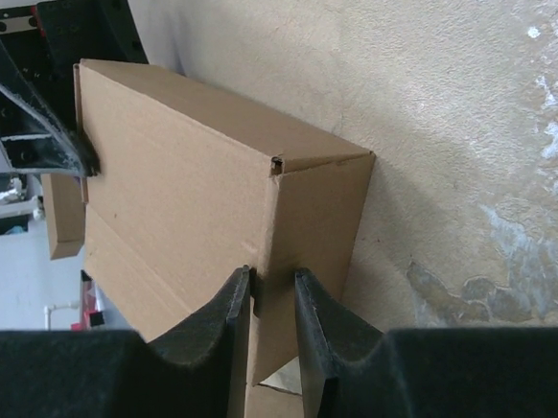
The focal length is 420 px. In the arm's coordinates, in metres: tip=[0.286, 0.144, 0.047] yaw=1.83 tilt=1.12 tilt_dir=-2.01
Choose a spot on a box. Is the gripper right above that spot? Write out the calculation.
Box: at (228, 188)
Going straight down, the gripper lands at: (329, 254)
Gap right in the image ~ -0.015 m
Gap up in the image ~ 0.027 m
Image right, in the arm's axes = (cos(yaw), sin(yaw)) = (cos(1.83), sin(1.83)) = (-0.256, 0.967)
Image up, in the arm's axes = (-sin(yaw), cos(yaw)) = (-0.967, -0.256)
Move = gap right * image right + gap up * image up = -0.015 * (-0.256, 0.967) + 0.027 * (-0.967, -0.256) = (-0.022, -0.021) m
Goal = tip + move = (0.286, 0.144) + (-0.022, -0.021) = (0.264, 0.123) m
Length of the move = sqrt((-0.022)**2 + (-0.021)**2) = 0.030 m
Lined up (within 0.02 m)? 0.030 >= 0.02, so no
